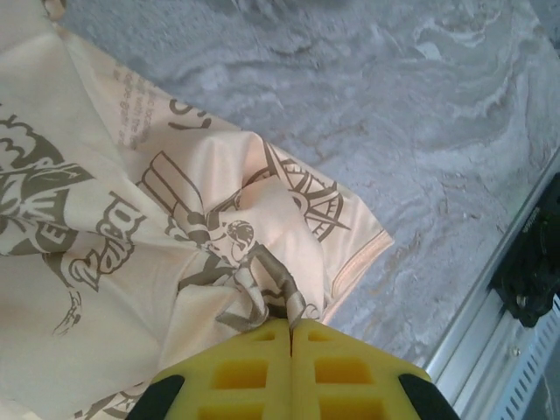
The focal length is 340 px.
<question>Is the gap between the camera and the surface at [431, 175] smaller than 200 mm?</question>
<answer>No</answer>
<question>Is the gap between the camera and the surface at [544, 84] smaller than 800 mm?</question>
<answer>Yes</answer>
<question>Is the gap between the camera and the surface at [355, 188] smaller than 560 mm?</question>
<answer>Yes</answer>
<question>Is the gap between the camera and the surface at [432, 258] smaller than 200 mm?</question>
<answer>No</answer>
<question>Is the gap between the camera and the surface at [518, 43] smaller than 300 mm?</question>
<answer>No</answer>
